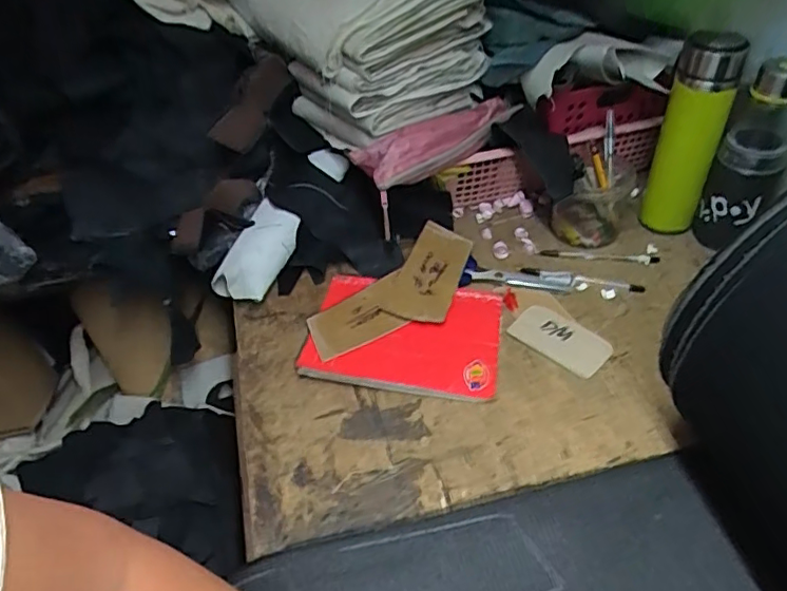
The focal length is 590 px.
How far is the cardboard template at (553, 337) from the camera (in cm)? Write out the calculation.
Endpoints: (519, 314), (603, 364)
Physical span ~ 10.3 cm
Apparent span = sqrt((603 - 519)**2 + (364 - 314)**2) = 98 px
Distance = focal length * physical span / apparent span = 590 * 10.3 / 98 = 62.0 cm
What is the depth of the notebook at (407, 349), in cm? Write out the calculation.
Endpoints: (305, 339), (497, 361)
Physical span ~ 20.6 cm
Apparent span = sqrt((497 - 305)**2 + (361 - 339)**2) = 193 px
Distance = focal length * physical span / apparent span = 590 * 20.6 / 193 = 63.0 cm
